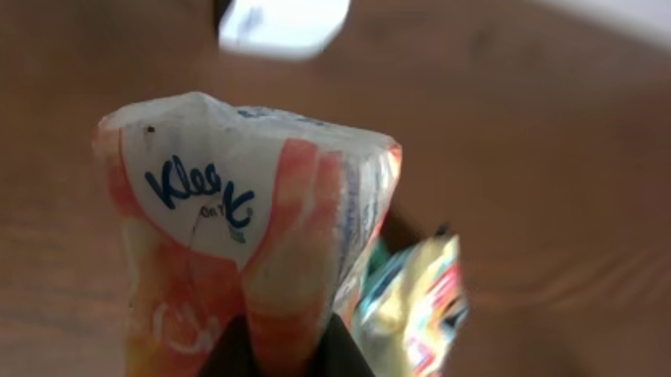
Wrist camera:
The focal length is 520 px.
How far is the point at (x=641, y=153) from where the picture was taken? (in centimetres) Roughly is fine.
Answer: It's roughly 67cm from the lens.
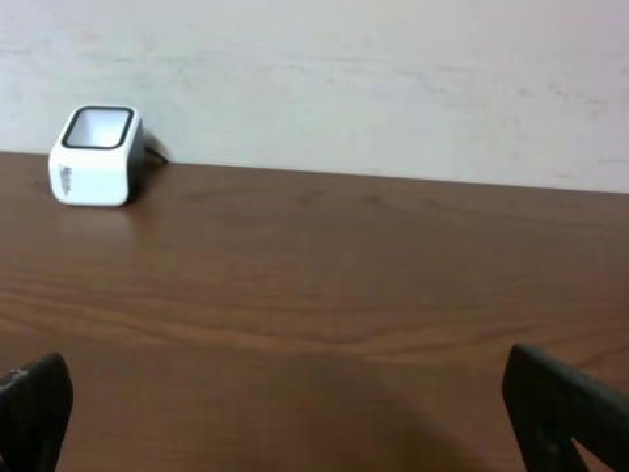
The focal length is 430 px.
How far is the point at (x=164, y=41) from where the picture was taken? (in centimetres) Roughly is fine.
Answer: It's roughly 51cm from the lens.
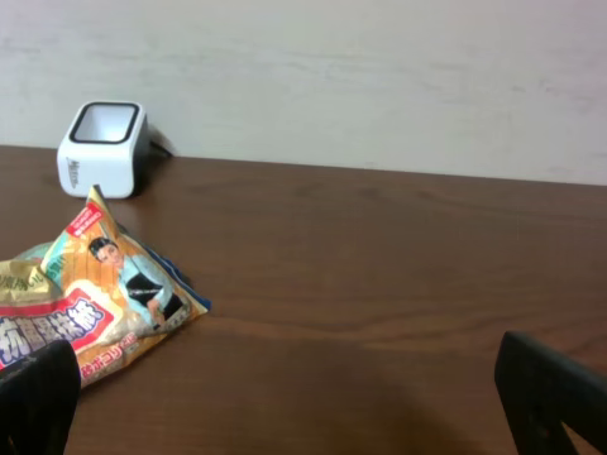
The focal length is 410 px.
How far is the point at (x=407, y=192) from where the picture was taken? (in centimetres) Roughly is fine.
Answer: It's roughly 54cm from the lens.
